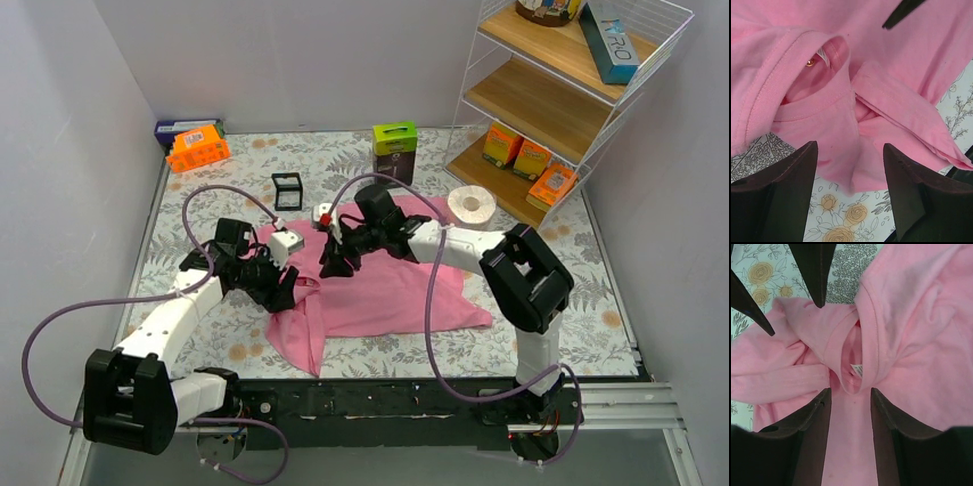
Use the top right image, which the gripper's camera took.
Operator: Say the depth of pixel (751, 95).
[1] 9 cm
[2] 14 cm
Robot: [2]
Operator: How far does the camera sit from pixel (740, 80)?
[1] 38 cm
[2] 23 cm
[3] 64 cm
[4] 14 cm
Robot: [4]
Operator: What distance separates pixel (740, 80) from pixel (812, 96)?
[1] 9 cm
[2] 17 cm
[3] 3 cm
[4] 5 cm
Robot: [4]
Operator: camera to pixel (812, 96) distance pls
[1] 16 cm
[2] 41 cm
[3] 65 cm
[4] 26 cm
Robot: [1]
